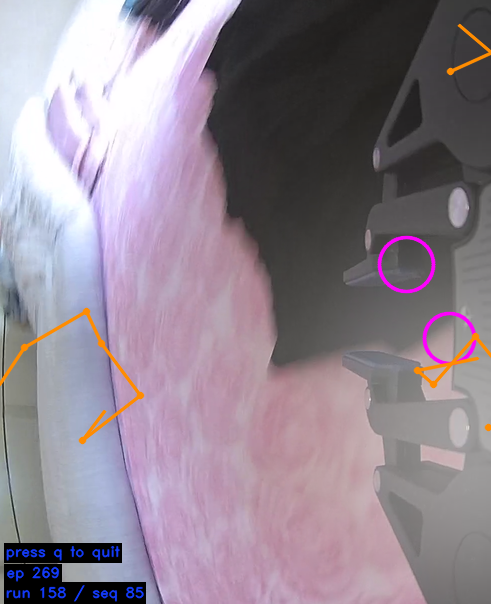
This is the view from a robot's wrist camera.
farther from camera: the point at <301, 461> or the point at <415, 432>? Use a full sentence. Between the point at <301, 461> and the point at <415, 432>, the greater distance from the camera belongs to the point at <301, 461>.
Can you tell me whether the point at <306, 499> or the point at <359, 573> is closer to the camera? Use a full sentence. Between the point at <359, 573> and the point at <306, 499>, the nearer to the camera turns out to be the point at <359, 573>.
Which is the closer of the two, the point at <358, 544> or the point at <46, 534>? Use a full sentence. Of the point at <358, 544> and the point at <46, 534>, nearest the camera position is the point at <358, 544>.
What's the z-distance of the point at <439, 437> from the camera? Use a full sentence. Measured from the camera, the point at <439, 437> is 0.060 meters away.
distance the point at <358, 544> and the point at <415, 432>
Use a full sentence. The distance of the point at <358, 544> from the point at <415, 432> is about 0.179 meters.
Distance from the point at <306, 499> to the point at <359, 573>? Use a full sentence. The direct distance between the point at <359, 573> and the point at <306, 499> works out to 0.067 meters.
